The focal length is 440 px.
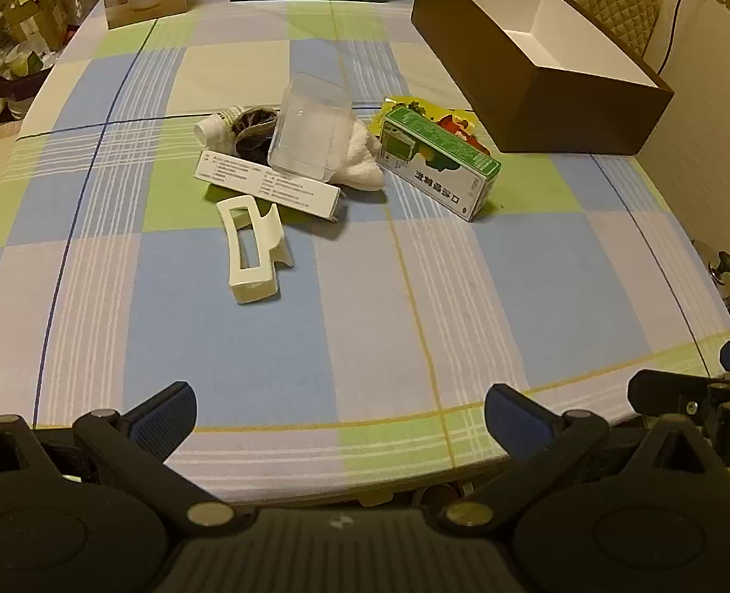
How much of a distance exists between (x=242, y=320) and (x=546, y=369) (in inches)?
9.36

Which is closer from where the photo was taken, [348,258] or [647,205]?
[348,258]

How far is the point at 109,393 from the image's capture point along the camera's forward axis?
26.8 centimetres

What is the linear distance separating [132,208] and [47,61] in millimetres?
935

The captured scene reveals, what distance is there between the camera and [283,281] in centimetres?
33.8

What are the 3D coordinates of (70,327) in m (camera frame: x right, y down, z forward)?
(-0.226, 0.026, 0.288)

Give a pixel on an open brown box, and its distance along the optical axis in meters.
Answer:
(542, 53), 0.638 meters

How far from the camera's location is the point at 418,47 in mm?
577

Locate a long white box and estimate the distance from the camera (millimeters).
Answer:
[266, 187], 342 millimeters

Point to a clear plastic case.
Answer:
[308,126]

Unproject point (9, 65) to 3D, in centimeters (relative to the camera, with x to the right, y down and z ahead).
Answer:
(-91.0, -59.2, 74.4)

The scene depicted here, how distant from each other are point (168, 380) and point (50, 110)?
16.18 inches

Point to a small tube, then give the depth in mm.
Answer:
(215, 126), 355 mm

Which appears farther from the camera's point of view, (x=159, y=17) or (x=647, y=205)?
(x=159, y=17)

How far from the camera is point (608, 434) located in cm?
8.4

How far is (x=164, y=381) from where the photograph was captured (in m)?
0.281

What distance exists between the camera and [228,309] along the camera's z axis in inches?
12.54

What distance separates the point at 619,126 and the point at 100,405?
616 mm

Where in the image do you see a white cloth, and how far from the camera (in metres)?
[361,158], 0.367 metres

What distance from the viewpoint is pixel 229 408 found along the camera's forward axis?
0.279 meters

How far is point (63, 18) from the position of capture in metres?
0.833

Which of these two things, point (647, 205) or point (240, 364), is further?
point (647, 205)

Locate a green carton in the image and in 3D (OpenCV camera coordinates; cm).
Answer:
[438, 168], at (6.7, -11.4, 38.1)
